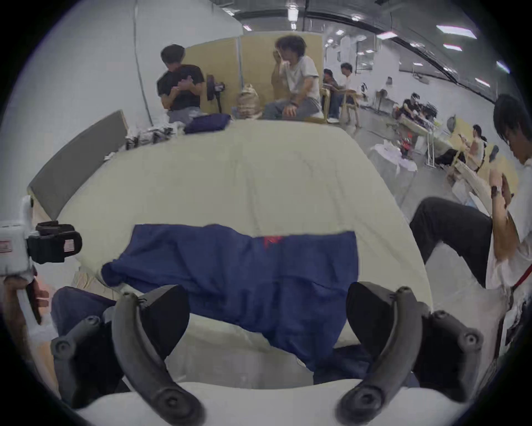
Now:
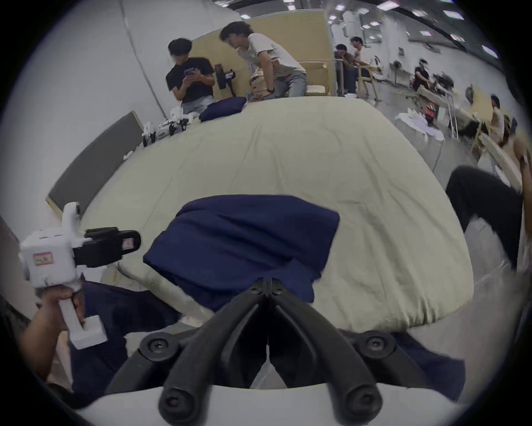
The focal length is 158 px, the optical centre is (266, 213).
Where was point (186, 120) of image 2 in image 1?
[170, 129]
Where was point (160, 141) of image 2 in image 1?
[142, 148]
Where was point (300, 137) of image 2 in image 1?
[276, 166]
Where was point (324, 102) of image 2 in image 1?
[306, 129]
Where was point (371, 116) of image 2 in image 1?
[348, 147]
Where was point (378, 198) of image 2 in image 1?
[341, 230]
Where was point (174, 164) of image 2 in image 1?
[154, 176]
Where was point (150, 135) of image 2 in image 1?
[133, 139]
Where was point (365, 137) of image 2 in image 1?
[337, 170]
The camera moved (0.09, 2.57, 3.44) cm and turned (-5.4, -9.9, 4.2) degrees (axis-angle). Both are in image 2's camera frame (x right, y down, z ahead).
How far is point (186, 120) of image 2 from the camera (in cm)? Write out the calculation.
In image 1: (170, 129)
Lens distortion: too large to triangulate
Depth: about 94.2 cm
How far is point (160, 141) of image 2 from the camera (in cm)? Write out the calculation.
In image 1: (142, 148)
Lens distortion: too large to triangulate
Depth: about 94.2 cm
